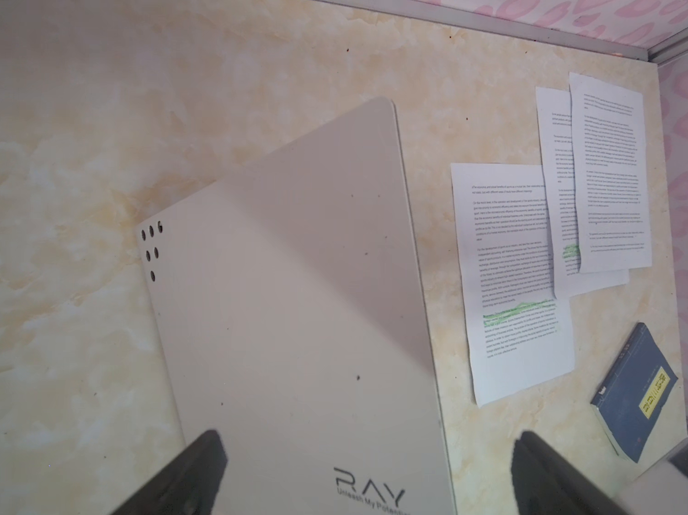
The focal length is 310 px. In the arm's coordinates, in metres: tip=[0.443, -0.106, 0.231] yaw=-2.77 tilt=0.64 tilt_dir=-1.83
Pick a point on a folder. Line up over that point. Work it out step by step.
Folder: at (294, 308)
Going straight down, the gripper lands at: (315, 395)
Offset right in the picture ≈ -0.009 m
Offset up in the picture ≈ 0.037 m
Picture right, in the arm's axes = (cos(yaw), sin(yaw)) = (cos(-2.77), sin(-2.77)) = (-0.932, -0.363)
Picture up, in the arm's axes = (-sin(yaw), cos(yaw)) = (0.363, -0.932)
Move = offset right × picture right + offset up × picture up = -0.009 × (-0.932, -0.363) + 0.037 × (0.363, -0.932) = (0.022, -0.031) m
New position = tip + move = (0.443, -0.106) + (0.022, -0.031) = (0.465, -0.137) m
Distance to move = √(0.022² + (-0.031)²) = 0.038 m
Lined up before the move (within 0.02 m)? 0.038 ≥ 0.02, so no
